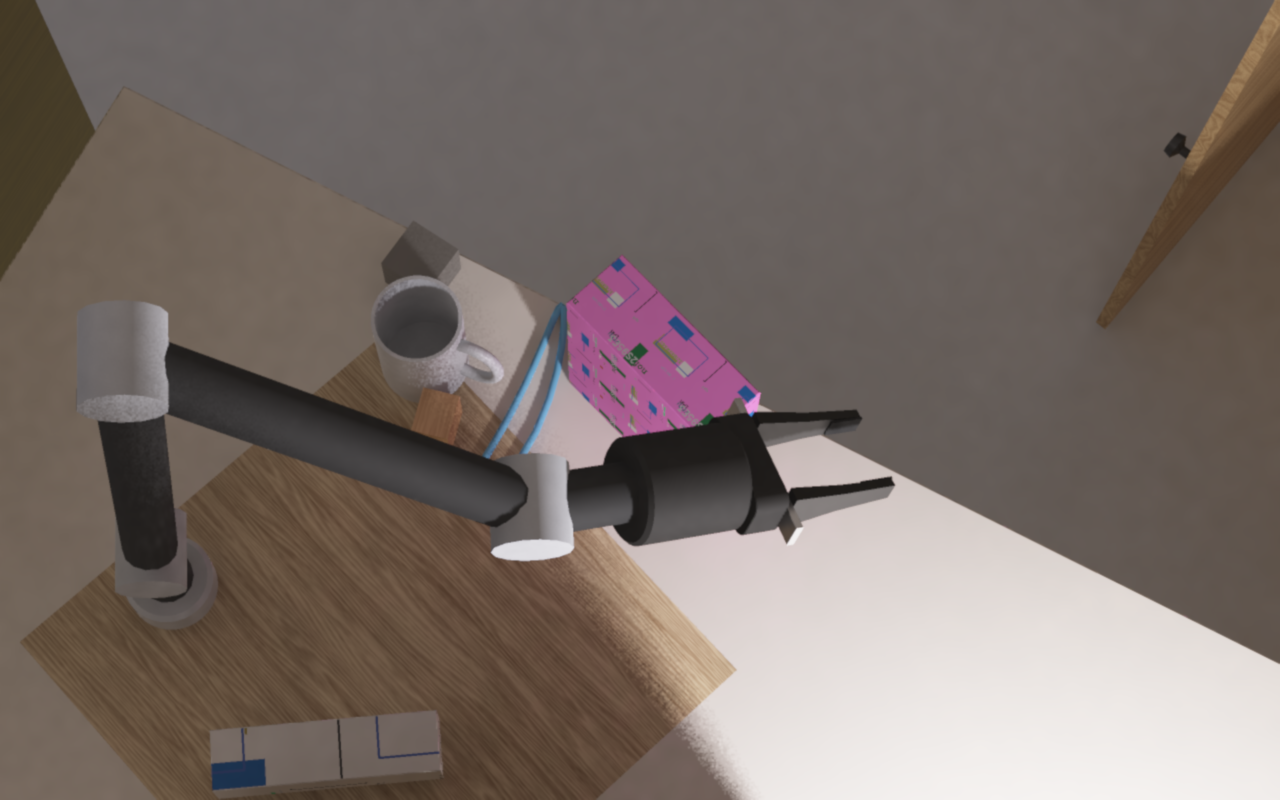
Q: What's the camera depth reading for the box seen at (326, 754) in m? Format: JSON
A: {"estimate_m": 2.00}
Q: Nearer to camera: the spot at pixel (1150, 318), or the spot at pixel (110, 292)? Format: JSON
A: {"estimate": "spot at pixel (110, 292)"}
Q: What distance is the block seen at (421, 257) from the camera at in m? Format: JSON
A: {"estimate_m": 2.12}
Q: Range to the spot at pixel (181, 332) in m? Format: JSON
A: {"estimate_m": 2.14}
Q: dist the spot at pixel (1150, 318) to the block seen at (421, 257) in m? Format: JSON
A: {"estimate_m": 1.24}
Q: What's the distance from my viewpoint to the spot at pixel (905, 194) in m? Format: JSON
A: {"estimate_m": 3.12}
